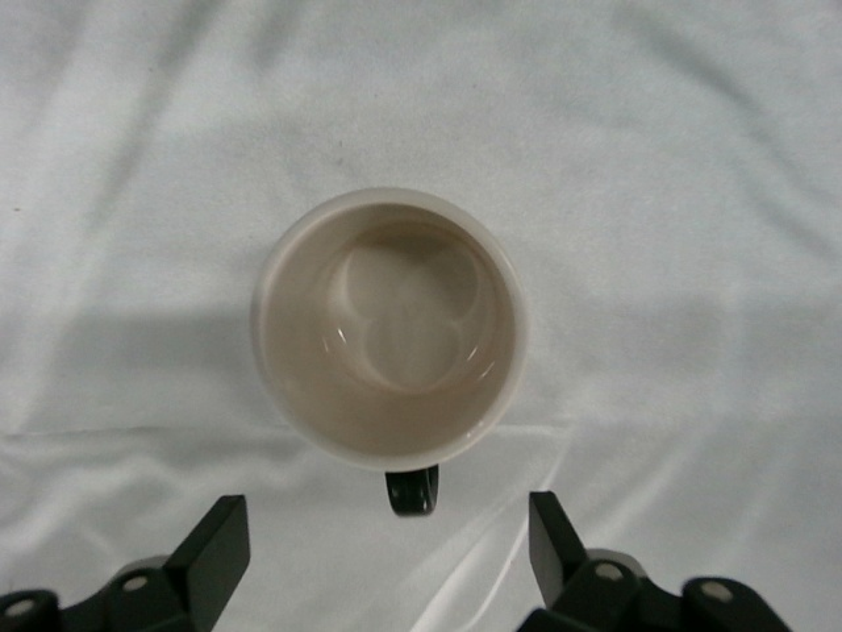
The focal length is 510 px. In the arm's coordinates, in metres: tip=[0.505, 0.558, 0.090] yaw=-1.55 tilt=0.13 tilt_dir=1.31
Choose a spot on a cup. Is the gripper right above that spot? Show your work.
Cup: at (390, 310)
Going straight down, the gripper lands at: (422, 423)
Error right in the picture ≈ -0.014 m
Error up in the picture ≈ 0.056 m
Picture right, in the arm's axes = (cos(yaw), sin(yaw)) = (cos(-1.55), sin(-1.55)) = (0.021, -1.000)
Picture up, in the arm's axes = (-sin(yaw), cos(yaw)) = (1.000, 0.021)
Move = error right · picture right + error up · picture up = -0.014 · (0.021, -1.000) + 0.056 · (1.000, 0.021) = (0.056, 0.015) m
Target = tip + move = (0.505, 0.558) + (0.056, 0.015) = (0.561, 0.573) m
Length of the move = √(0.056² + 0.015²) = 0.058 m
Lined up (within 0.02 m)? 0.058 ≥ 0.02, so no
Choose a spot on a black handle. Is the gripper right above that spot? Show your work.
Black handle: at (413, 490)
Going straight down, the gripper lands at: (422, 423)
Error right in the picture ≈ 0.000 m
Error up in the picture ≈ -0.023 m
Picture right, in the arm's axes = (cos(yaw), sin(yaw)) = (cos(-1.55), sin(-1.55)) = (0.021, -1.000)
Picture up, in the arm's axes = (-sin(yaw), cos(yaw)) = (1.000, 0.021)
Move = error right · picture right + error up · picture up = 0.000 · (0.021, -1.000) + (-0.023) · (1.000, 0.021) = (-0.023, 0.000) m
Target = tip + move = (0.505, 0.558) + (-0.023, 0.000) = (0.482, 0.558) m
Length of the move = √((-0.023)² + 0.000²) = 0.023 m
Lined up (within 0.02 m)? 0.023 ≥ 0.02, so no
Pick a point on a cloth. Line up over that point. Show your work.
Cloth: at (645, 148)
Going straight down, the gripper lands at: (422, 423)
Error right in the picture ≈ 0.105 m
Error up in the picture ≈ 0.130 m
Picture right, in the arm's axes = (cos(yaw), sin(yaw)) = (cos(-1.55), sin(-1.55)) = (0.021, -1.000)
Picture up, in the arm's axes = (-sin(yaw), cos(yaw)) = (1.000, 0.021)
Move = error right · picture right + error up · picture up = 0.105 · (0.021, -1.000) + 0.130 · (1.000, 0.021) = (0.132, -0.102) m
Target = tip + move = (0.505, 0.558) + (0.132, -0.102) = (0.637, 0.456) m
Length of the move = √(0.132² + (-0.102)²) = 0.167 m
Lined up before moving (within 0.02 m)? 0.167 ≥ 0.02, so no
